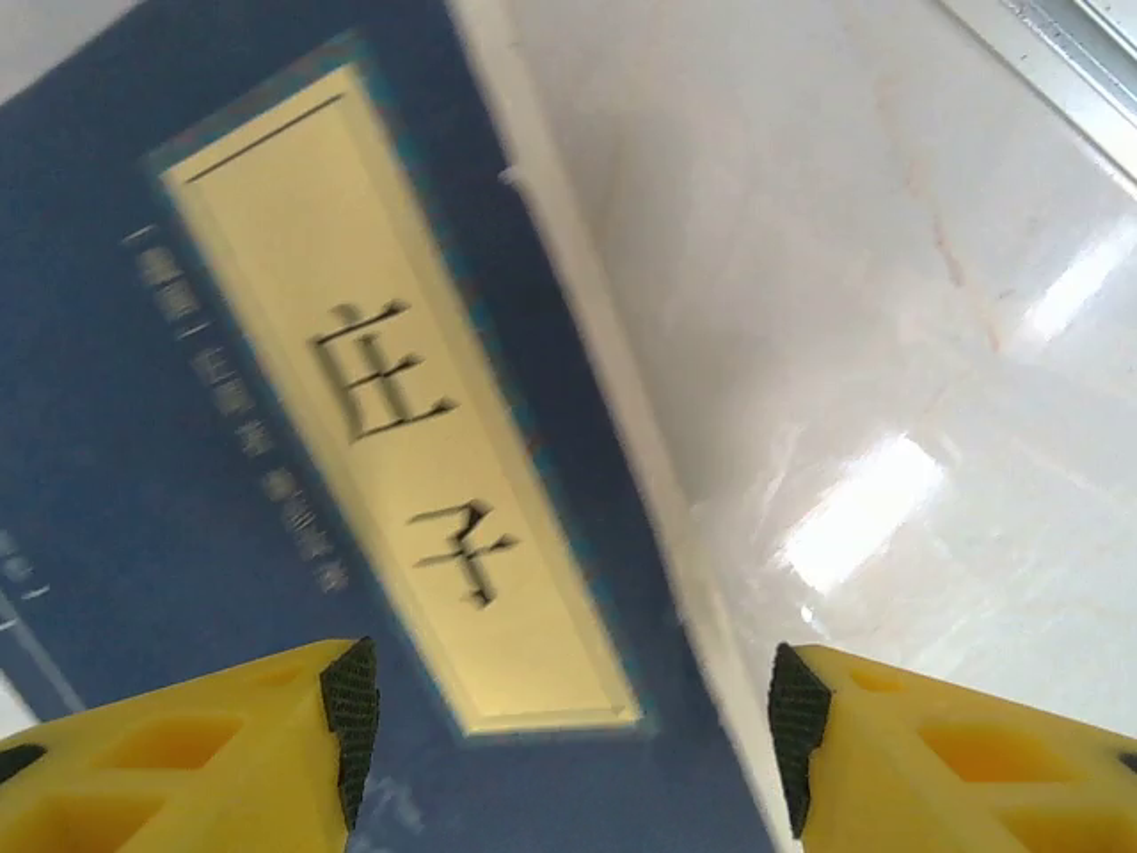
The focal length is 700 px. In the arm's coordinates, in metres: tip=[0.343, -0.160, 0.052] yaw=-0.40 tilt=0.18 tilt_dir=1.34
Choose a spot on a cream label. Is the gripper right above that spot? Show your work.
Cream label: at (391, 445)
Spot straight below the gripper: (578, 601)
Offset right in the picture ~ -0.028 m
Offset up in the picture ~ 0.026 m
Picture right, in the arm's axes = (cos(yaw), sin(yaw)) = (cos(-0.40), sin(-0.40)) = (0.921, -0.389)
Picture up, in the arm's axes = (-sin(yaw), cos(yaw)) = (0.389, 0.921)
Move = offset right * picture right + offset up * picture up = -0.028 * (0.921, -0.389) + 0.026 * (0.389, 0.921) = (-0.016, 0.035) m
Target = tip + move = (0.343, -0.160) + (-0.016, 0.035) = (0.327, -0.125) m
Distance to move = sqrt((-0.016)**2 + 0.035**2) = 0.038 m
Lined up (within 0.02 m)? 0.038 >= 0.02, so no
